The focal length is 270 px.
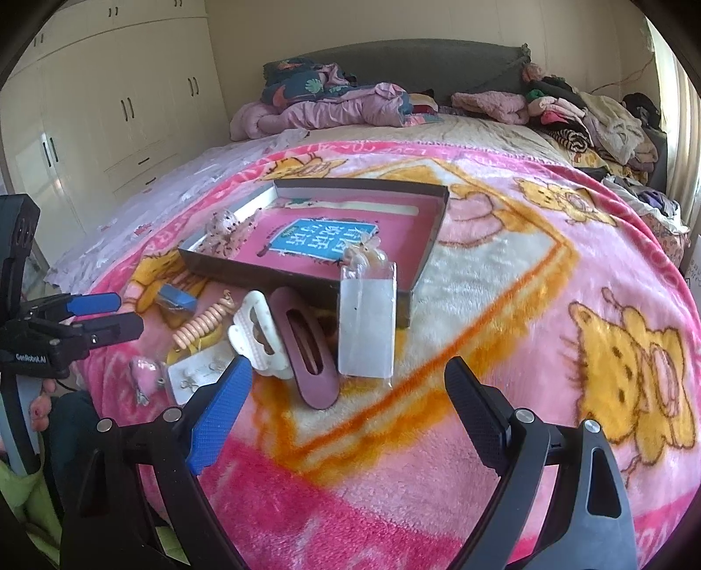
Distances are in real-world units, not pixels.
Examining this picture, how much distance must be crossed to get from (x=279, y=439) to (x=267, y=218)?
0.329m

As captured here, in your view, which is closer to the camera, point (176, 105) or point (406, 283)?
point (406, 283)

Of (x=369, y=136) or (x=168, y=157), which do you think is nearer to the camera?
(x=369, y=136)

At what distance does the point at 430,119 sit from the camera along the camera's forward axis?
111.5 centimetres

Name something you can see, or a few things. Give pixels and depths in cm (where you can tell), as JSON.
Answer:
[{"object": "maroon clip", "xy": [305, 347], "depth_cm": 19.7}, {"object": "pink bear blanket", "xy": [548, 307], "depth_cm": 19.7}, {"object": "clear packet", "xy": [367, 322]}]

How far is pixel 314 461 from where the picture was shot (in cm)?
14.7

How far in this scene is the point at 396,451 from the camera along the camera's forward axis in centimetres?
14.5

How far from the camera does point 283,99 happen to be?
4.006 ft

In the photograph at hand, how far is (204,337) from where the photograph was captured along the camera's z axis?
217mm

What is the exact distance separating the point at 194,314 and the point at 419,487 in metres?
0.268

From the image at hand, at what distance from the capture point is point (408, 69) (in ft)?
4.699

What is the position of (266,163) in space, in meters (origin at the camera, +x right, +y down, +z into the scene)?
(-0.225, -0.346, 0.665)

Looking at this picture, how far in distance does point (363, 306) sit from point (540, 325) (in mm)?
154

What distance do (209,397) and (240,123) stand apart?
6.051ft

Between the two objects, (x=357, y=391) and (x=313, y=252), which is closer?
(x=357, y=391)

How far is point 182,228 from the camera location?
451 mm

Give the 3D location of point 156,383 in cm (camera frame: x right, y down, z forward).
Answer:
(-17.7, 8.8, 19.1)

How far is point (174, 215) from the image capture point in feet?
1.723
